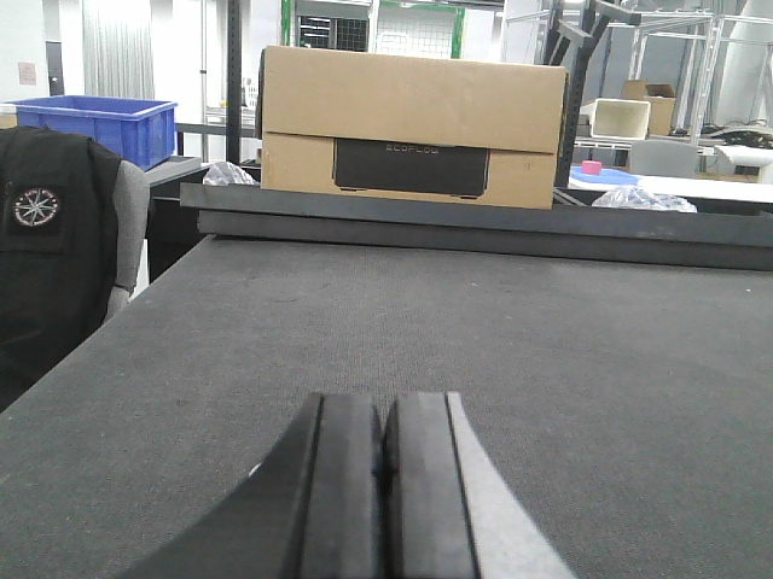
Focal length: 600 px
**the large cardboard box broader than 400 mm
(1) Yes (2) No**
(2) No

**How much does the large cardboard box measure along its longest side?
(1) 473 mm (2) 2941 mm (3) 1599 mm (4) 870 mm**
(1) 473 mm

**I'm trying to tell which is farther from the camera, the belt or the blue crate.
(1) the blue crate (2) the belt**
(1) the blue crate

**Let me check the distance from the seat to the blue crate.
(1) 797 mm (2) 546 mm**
(2) 546 mm

